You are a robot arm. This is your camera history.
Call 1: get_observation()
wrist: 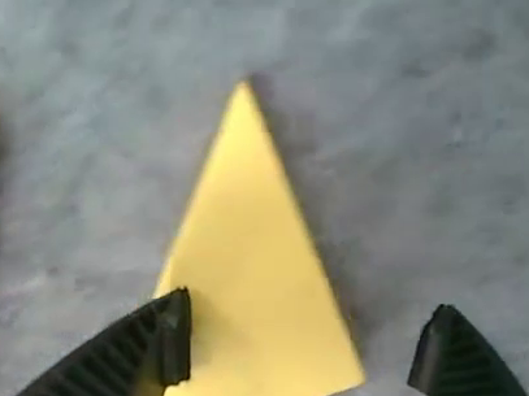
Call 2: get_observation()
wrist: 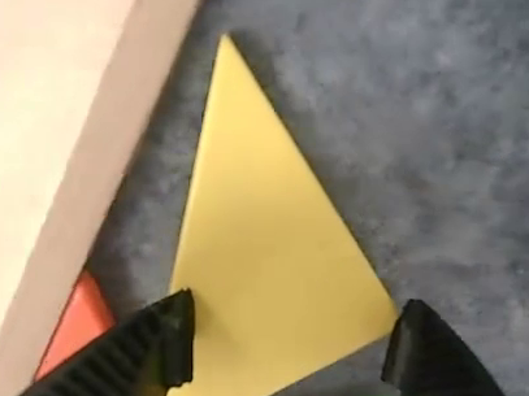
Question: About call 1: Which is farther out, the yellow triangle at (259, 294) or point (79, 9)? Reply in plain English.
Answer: Between the yellow triangle at (259, 294) and point (79, 9), the greater distance from the camera belongs to the yellow triangle at (259, 294).

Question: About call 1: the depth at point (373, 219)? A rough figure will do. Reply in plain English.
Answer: Point (373, 219) lies at roughly 125 millimeters from the camera.

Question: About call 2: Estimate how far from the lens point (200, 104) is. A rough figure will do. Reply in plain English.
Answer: The photo places point (200, 104) at a depth of 111 millimeters.

